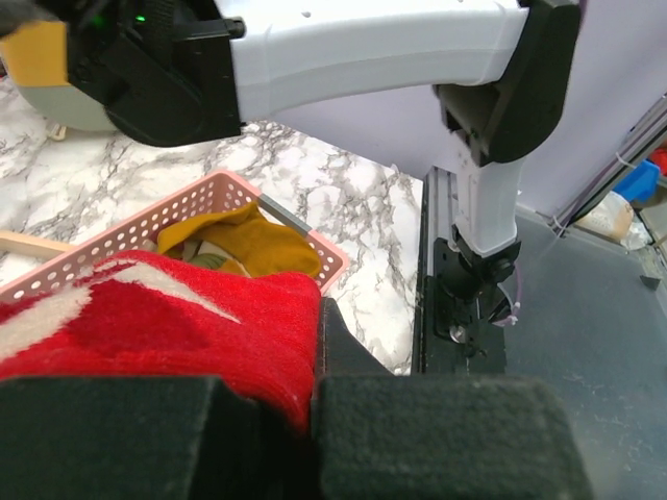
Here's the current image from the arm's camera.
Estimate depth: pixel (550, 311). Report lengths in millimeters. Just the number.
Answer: 679
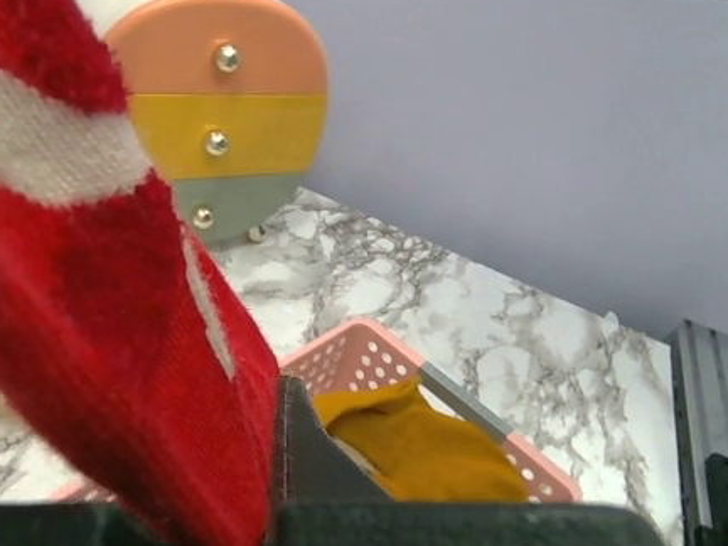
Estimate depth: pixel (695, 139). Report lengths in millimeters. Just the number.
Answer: 702
